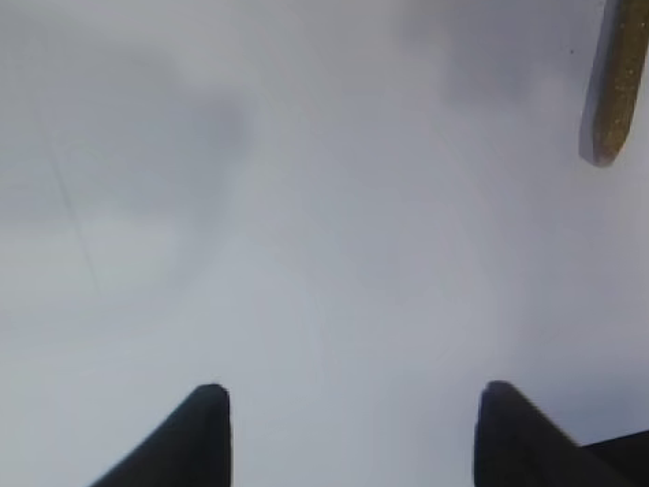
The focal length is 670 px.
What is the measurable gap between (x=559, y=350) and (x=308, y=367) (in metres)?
0.110

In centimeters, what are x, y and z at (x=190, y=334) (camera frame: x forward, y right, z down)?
(27.6, -5.5, 3.7)

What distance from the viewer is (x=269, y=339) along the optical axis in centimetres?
27.9

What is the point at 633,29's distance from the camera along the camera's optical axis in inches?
10.19

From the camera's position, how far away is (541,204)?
279mm

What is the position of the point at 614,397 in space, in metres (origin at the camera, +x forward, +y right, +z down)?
(0.296, 0.129, 0.068)

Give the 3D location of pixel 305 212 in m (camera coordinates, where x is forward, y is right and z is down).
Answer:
(0.271, -0.008, -0.012)

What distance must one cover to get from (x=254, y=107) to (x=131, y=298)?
91 mm

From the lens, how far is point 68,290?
26.9 cm

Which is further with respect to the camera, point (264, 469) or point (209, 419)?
point (264, 469)

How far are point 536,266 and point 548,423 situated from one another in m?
0.190

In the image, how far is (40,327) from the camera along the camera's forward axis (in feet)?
0.887

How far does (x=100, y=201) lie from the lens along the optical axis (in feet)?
0.867

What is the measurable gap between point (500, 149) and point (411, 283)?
0.066m

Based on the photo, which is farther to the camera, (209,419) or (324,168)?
(324,168)

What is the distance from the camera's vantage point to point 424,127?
27.0 cm

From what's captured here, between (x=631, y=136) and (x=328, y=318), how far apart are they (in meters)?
0.146

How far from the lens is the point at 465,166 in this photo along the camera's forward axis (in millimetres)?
274

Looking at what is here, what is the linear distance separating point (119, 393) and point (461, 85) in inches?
7.32

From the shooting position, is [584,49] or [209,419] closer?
[209,419]

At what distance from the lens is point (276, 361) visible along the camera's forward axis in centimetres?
28.1
